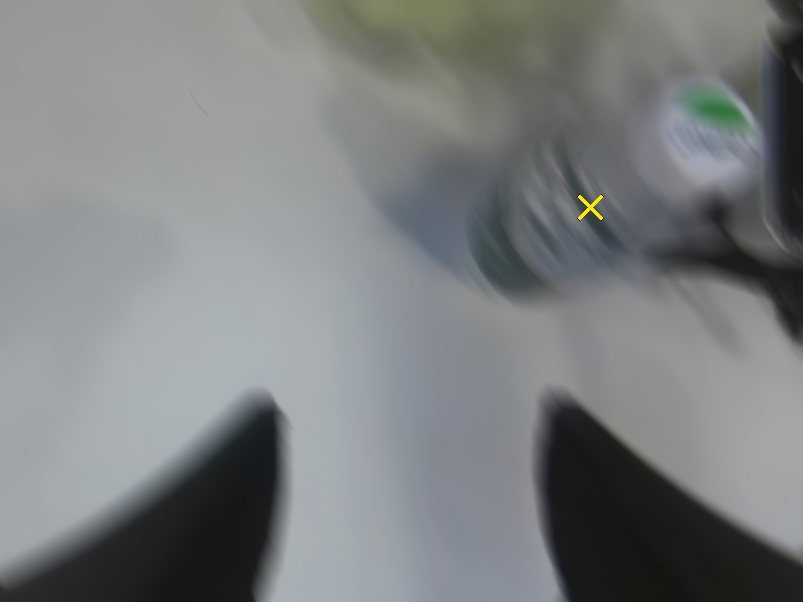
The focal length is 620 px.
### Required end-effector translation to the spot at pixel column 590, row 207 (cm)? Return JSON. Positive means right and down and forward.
{"right_cm": 6.2, "down_cm": -2.0, "forward_cm": 10.8}

